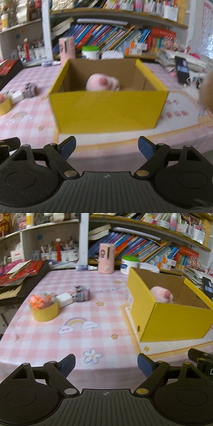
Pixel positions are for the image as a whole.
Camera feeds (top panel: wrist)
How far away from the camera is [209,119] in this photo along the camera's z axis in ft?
1.096

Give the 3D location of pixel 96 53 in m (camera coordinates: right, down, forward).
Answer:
(-0.049, -0.272, 0.588)

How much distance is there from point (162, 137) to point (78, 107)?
0.215m

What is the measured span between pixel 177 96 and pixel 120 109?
1.084ft

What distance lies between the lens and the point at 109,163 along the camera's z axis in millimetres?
256

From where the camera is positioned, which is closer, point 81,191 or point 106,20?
point 81,191

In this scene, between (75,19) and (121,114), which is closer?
(121,114)

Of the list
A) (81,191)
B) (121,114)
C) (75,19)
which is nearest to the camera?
(81,191)

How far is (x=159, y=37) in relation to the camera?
28.49 inches

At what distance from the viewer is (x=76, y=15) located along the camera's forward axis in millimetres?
583

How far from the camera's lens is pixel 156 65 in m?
0.724

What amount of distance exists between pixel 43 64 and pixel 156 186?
739mm

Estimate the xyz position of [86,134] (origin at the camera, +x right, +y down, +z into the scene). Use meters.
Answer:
(-0.047, 0.065, 0.281)

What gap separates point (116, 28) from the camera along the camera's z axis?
652mm

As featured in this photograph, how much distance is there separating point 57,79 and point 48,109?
0.441 feet

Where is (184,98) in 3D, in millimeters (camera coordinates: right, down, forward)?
(317, -35, 428)

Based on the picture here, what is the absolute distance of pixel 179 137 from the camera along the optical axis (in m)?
0.277

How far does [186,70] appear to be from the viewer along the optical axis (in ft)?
1.663

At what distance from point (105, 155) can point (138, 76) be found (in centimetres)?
27.3

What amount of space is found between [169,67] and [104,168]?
1.979 ft

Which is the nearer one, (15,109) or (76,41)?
(15,109)

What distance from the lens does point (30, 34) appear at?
2.372 feet

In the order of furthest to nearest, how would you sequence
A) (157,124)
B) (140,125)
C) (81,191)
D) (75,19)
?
(75,19)
(157,124)
(140,125)
(81,191)
